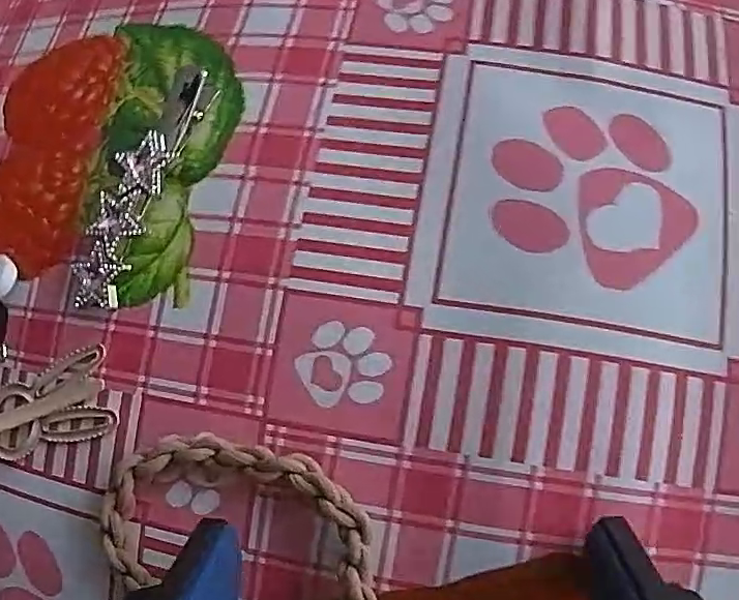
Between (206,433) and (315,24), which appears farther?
(315,24)

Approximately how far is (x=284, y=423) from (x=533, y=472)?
53mm

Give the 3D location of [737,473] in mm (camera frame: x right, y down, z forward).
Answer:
(78, 35, 115)

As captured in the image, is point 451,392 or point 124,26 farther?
point 124,26

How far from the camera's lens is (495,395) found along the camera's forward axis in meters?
0.13

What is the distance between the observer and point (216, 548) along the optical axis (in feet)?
0.33

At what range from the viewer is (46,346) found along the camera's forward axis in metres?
0.15

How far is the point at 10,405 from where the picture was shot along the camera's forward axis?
14.5 cm

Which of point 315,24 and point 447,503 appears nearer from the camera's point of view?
point 447,503

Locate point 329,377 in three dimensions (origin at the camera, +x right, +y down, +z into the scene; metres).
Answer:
(-0.008, 0.016, 0.134)

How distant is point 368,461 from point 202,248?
0.204 feet

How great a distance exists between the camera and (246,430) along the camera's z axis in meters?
0.13

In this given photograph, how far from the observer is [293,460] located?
0.412ft

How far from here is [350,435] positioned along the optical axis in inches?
5.13

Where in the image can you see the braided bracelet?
(241, 533)

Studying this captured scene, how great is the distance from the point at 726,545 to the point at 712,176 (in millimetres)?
84

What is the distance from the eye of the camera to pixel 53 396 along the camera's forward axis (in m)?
0.14

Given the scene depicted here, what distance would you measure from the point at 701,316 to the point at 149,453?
12.4 centimetres
